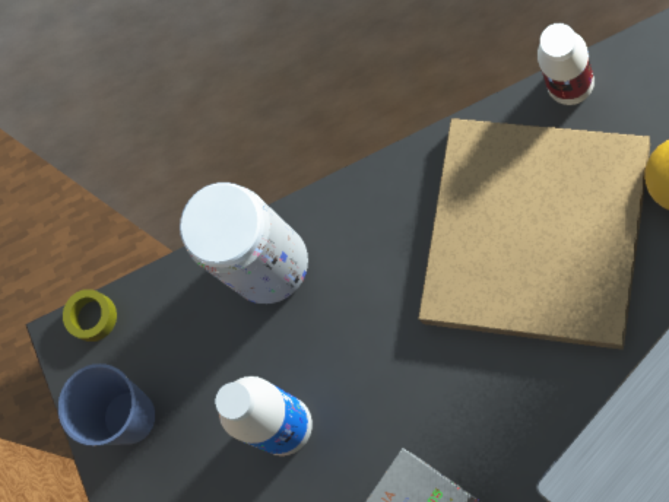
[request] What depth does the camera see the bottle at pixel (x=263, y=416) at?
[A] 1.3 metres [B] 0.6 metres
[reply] A
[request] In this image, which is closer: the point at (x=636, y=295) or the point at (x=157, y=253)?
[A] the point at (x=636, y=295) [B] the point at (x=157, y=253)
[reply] A
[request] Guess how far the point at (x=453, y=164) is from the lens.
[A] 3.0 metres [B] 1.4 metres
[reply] B
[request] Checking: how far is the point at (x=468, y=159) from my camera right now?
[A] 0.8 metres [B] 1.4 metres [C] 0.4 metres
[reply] B
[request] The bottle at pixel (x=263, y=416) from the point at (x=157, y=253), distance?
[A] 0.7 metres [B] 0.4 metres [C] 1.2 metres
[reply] C
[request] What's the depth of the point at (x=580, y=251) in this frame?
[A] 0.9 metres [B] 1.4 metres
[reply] B
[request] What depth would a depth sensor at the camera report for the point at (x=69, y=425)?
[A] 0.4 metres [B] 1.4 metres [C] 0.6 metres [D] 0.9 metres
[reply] B
